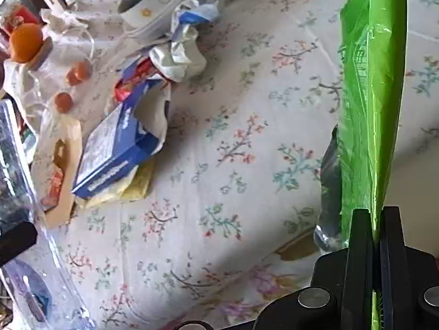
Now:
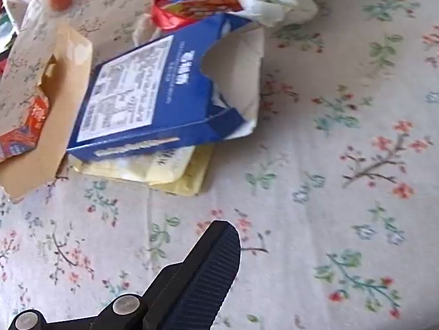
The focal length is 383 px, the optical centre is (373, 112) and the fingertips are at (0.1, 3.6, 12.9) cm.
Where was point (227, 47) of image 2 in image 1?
[150, 100]
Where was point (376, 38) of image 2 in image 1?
[244, 69]
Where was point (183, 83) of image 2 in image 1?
[125, 127]
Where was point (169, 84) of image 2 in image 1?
[119, 130]
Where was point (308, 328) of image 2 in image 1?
[194, 258]
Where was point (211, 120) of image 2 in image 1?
[137, 143]
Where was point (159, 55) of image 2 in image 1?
[116, 116]
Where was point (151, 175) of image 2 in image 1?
[118, 191]
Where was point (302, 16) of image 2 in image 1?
[197, 68]
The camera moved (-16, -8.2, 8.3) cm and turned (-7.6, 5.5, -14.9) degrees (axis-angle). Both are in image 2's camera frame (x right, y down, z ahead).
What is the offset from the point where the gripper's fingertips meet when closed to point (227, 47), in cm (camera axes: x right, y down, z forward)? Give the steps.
Same point in image 1: (150, 100)
Lens distortion: too large to triangulate
Depth by eye ≈ 26.0 cm
Right of the camera ≈ -10.6 cm
Down from the camera ≈ -4.7 cm
Offset = (right, down, depth) - fingertips = (-10.6, -4.7, 26.0) - (0.1, 3.6, 12.9) = (-10.7, -8.3, 13.1) cm
Would closing now pinch that exact spot? no
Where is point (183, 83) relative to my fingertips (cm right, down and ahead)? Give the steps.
Same point in image 1: (125, 127)
Lens distortion: too large to triangulate
Depth by eye ≈ 23.5 cm
Right of the camera ≈ -12.8 cm
Down from the camera ≈ -2.0 cm
Offset = (right, down, depth) - fingertips = (-12.8, -2.0, 23.5) - (0.1, 3.6, 12.9) = (-12.9, -5.6, 10.6) cm
Would closing now pinch that exact spot? no
